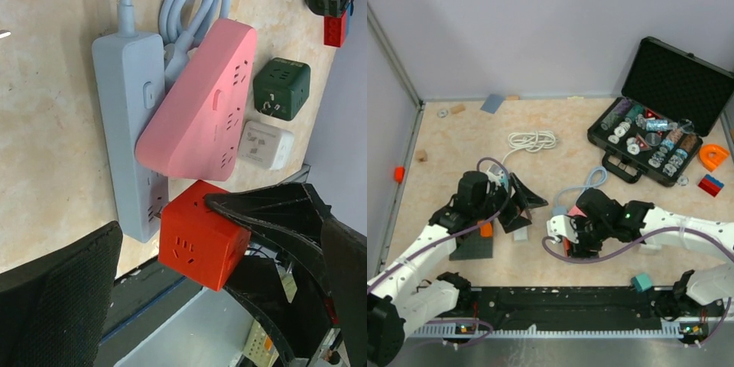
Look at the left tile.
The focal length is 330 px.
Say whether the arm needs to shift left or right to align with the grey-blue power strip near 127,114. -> Left.
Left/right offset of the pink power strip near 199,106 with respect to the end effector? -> Left by 1.7cm.
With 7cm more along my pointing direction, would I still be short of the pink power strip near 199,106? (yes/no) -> Yes.
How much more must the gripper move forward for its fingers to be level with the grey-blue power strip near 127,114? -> 9.5cm.
